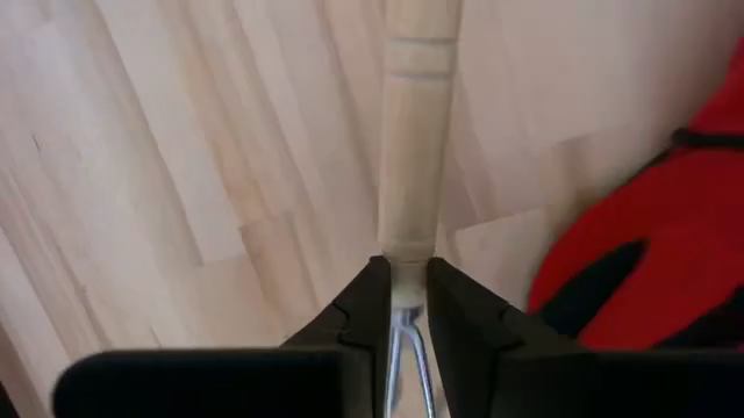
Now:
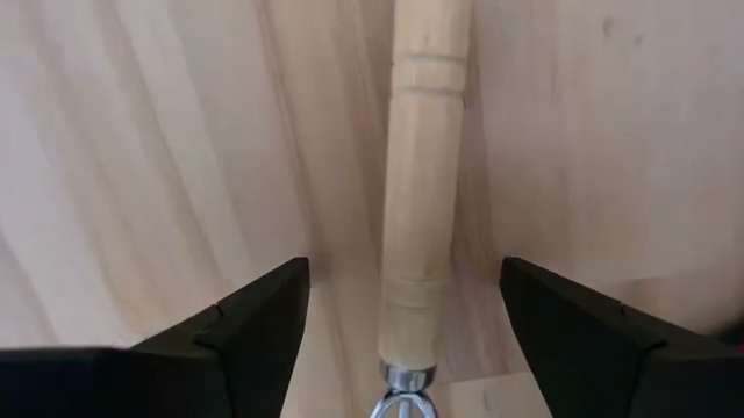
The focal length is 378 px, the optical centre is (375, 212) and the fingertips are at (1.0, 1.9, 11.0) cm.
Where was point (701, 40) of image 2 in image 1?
out of view
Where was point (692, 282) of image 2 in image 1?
[610, 135]
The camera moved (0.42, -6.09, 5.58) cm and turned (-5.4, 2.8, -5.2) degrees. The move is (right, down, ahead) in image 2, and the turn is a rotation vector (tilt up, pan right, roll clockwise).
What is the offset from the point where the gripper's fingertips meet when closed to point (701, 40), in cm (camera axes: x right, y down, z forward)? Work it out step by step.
Same point in image 1: out of view, so can't triangulate
Estimated depth ≈ 9.2 cm
Right of the camera ≈ 8.1 cm
Down from the camera ≈ -4.3 cm
Offset = (right, down, depth) − fingertips = (8.1, -4.3, 9.2) − (1.0, 1.9, 11.0) = (7.1, -6.2, -1.8) cm
Between the fingers? no
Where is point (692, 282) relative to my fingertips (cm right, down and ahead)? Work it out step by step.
Same point in image 1: (610, 135)
Lens distortion: small
Without the rotation = (610, 135) rotated by (5.4, -2.8, 5.2) degrees = (597, 121)
Shift in y = 121 − 282 = -161 px
Pixels from centre = 121 − 212 = -91 px
Depth = (focal length × move down − pixels from centre × move ahead) / shift = (378 × (-6.09) − (-91) × 5.58) / (-161) = (-2302.02 − (-507.78)) / (-161) = -1794.24 / (-161) = 11.1 cm
Right of the camera ≈ 9.5 cm
Down from the camera ≈ 2.1 cm
Offset = (right, down, depth) − fingertips = (9.5, 2.1, 11.1) − (1.0, 1.9, 11.0) = (8.5, 0.2, 0.1) cm
Between the fingers? no
